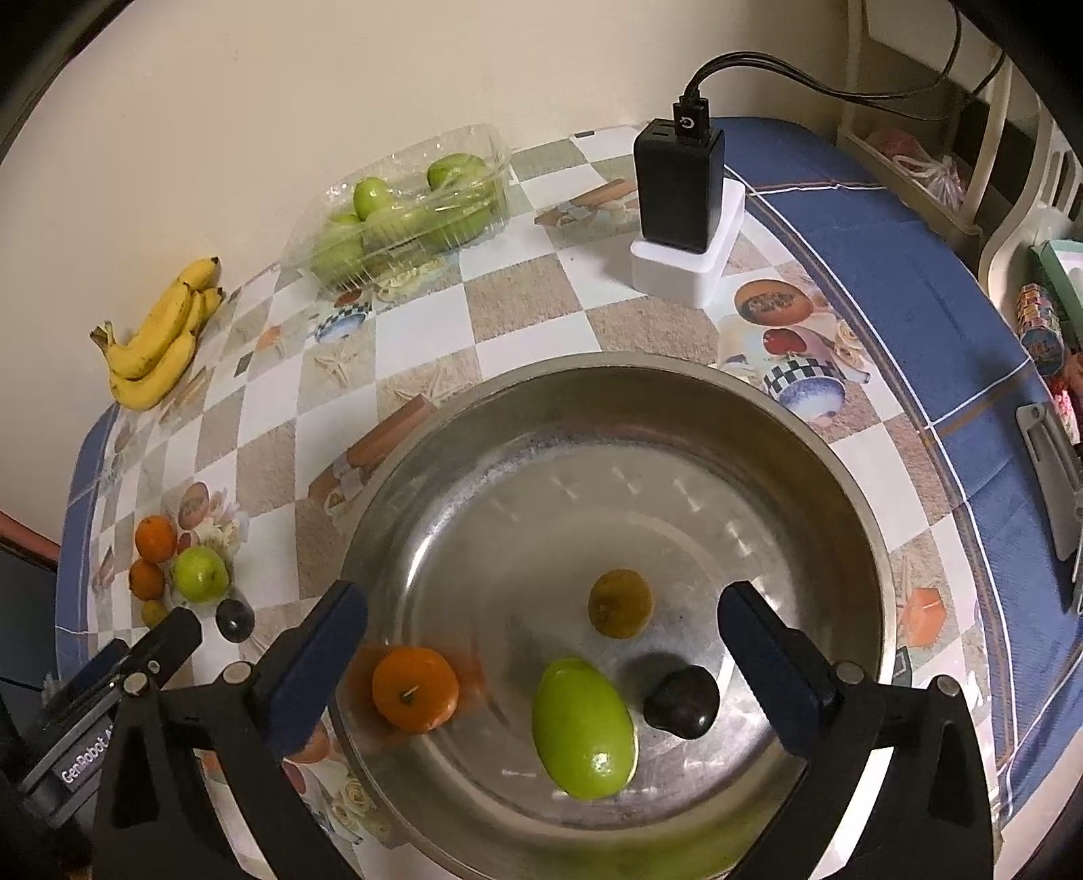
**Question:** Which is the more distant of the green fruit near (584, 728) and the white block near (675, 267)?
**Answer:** The white block.

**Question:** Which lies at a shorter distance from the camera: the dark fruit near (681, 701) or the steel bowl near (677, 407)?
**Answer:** The dark fruit.

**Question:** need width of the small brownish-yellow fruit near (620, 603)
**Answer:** 25mm.

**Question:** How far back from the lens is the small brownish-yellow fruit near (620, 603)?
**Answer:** 144mm.

